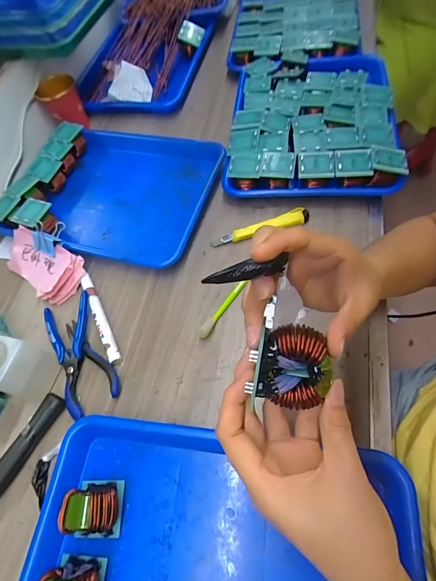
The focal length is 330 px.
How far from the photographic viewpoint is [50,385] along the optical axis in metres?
0.394

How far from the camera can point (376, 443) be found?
1.082 feet

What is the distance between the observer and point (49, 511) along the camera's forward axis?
0.317 m

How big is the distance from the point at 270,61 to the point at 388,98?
0.234 metres

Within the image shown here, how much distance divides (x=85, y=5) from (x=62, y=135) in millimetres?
212

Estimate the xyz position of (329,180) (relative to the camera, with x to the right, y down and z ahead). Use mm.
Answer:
(152, -150, 457)

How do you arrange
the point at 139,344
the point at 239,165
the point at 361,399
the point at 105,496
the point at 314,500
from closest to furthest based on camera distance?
the point at 314,500
the point at 105,496
the point at 361,399
the point at 139,344
the point at 239,165

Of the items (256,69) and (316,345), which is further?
(256,69)

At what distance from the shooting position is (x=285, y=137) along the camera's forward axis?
49.9cm

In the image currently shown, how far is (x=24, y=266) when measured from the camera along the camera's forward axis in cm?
48.4

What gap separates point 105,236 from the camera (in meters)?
0.505

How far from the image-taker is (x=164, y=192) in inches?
21.21

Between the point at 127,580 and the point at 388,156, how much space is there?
557 mm

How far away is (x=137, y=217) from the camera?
1.721 feet

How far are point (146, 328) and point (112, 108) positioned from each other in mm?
485

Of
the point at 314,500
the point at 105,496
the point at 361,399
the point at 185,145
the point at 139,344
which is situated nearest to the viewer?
the point at 314,500

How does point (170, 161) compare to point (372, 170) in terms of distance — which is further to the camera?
point (170, 161)

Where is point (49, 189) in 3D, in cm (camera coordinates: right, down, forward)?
(-28.4, -17.0, 55.7)

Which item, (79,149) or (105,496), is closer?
(105,496)

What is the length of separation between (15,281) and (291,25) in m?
0.691

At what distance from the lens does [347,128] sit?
489 mm

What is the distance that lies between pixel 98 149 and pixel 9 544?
58.6 cm

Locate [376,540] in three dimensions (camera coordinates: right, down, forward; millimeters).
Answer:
(80, 127, 170)
